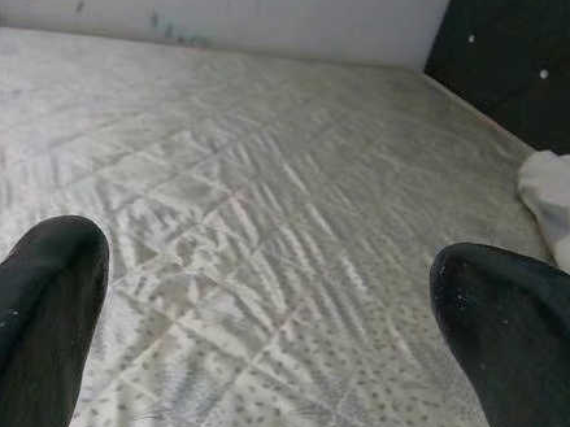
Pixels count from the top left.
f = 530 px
Q: Which of point (452, 222) and point (195, 61) is the camera farther from?
A: Point (195, 61)
Q: For the log: distance between point (188, 72) and point (178, 65)?
A: 3.7 cm
Q: What's the camera's distance to point (225, 375)?
A: 52.5 cm
